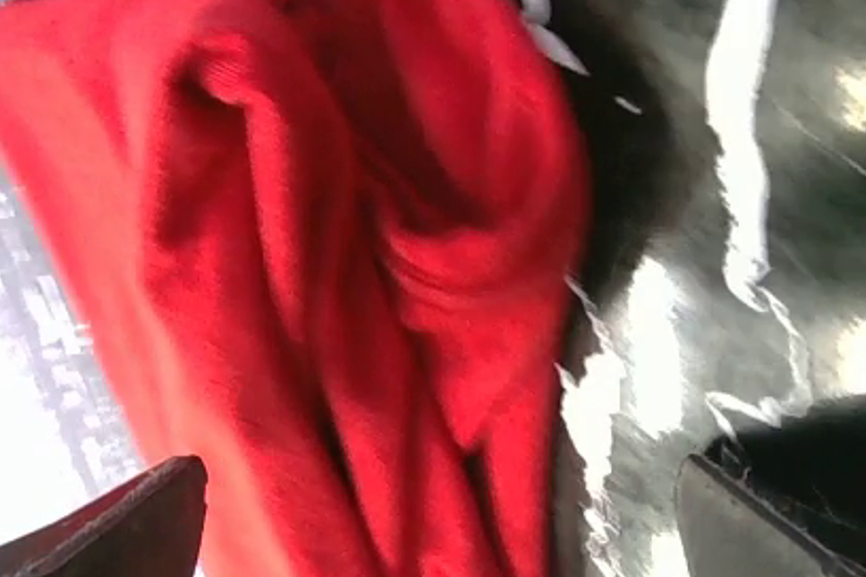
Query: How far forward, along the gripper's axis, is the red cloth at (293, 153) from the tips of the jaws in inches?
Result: 1.1 inches forward.
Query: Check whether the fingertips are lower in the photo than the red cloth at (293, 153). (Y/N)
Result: Y.
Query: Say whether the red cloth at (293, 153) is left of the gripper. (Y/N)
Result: Y.
